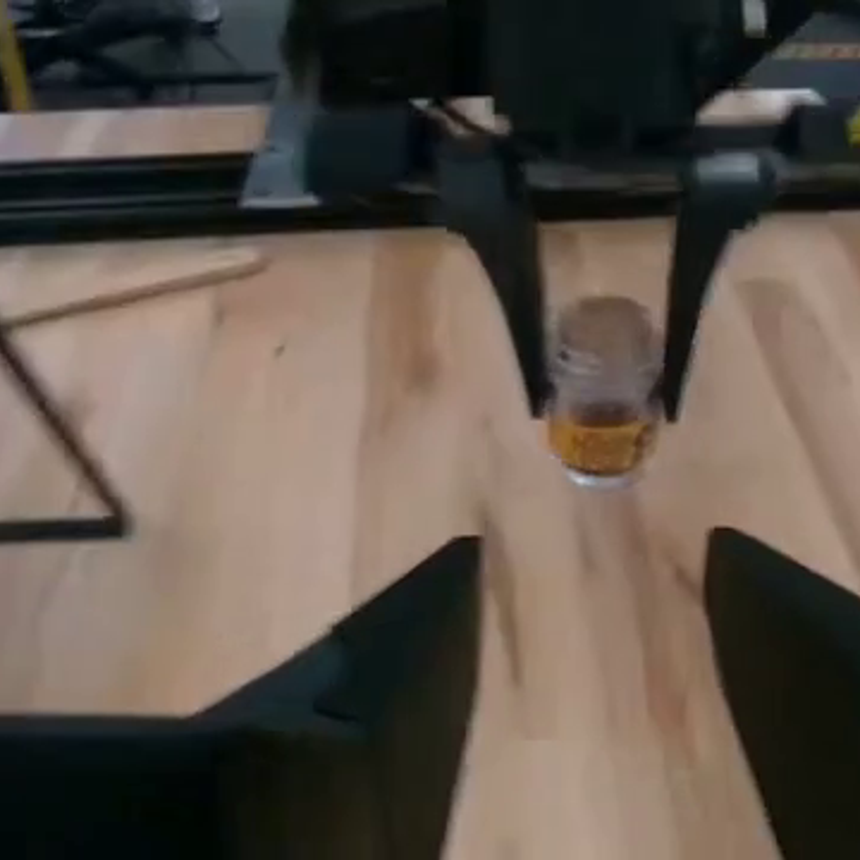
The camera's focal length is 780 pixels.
Measure the width of the jar from the image. In inches, please.

Approx. 1.4 inches

How long is the jar in reality? In inches, please.

Approx. 2.6 inches

